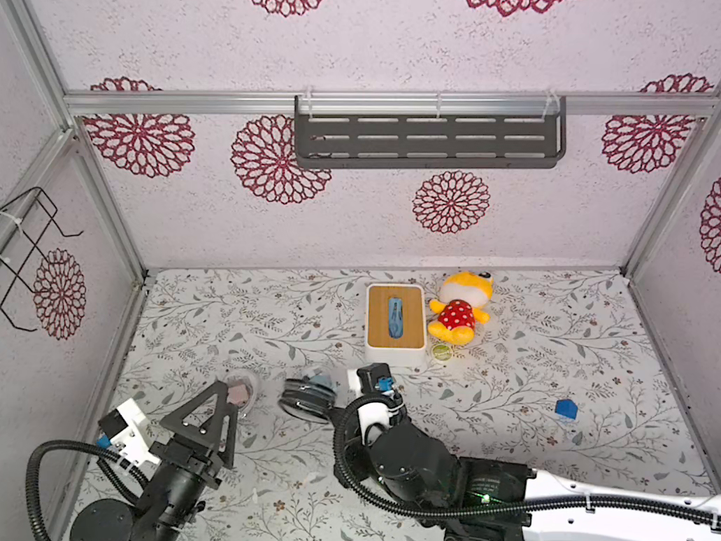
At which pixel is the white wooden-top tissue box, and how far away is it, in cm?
(396, 313), 111.1 cm
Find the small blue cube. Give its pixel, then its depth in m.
(566, 406), 1.004 m
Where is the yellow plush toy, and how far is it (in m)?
(459, 308), 1.084 m
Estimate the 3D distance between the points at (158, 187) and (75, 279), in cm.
25.2
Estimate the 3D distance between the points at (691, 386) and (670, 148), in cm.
49.1
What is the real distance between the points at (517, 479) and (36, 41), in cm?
97.4
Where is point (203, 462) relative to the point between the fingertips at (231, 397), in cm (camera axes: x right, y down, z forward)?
-0.7, 5.5, -8.8
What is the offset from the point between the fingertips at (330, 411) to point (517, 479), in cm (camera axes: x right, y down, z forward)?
19.7, 3.6, -18.0
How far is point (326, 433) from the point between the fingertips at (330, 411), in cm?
29.3
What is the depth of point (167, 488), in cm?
56.1
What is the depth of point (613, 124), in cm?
100.3
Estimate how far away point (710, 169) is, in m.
1.018
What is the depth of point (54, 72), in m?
0.896
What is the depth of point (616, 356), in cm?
108.7
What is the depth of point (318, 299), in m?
1.186
